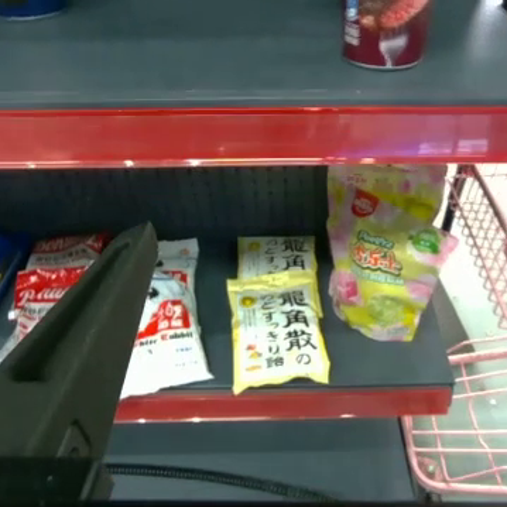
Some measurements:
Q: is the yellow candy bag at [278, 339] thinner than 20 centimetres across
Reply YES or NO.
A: YES
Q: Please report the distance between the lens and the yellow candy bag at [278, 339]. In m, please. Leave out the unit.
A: 0.618
